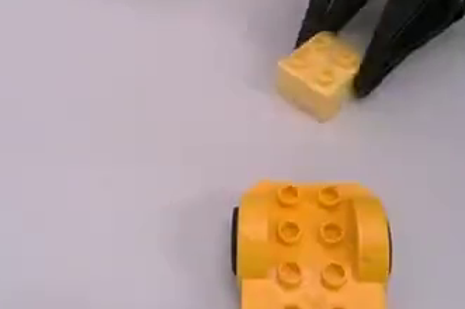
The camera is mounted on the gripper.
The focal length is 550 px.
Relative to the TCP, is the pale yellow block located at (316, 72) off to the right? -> Yes.
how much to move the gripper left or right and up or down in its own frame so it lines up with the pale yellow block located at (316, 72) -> 3.9cm to the right, 4.2cm down.
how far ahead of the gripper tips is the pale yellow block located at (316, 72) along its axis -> About 17.4cm.
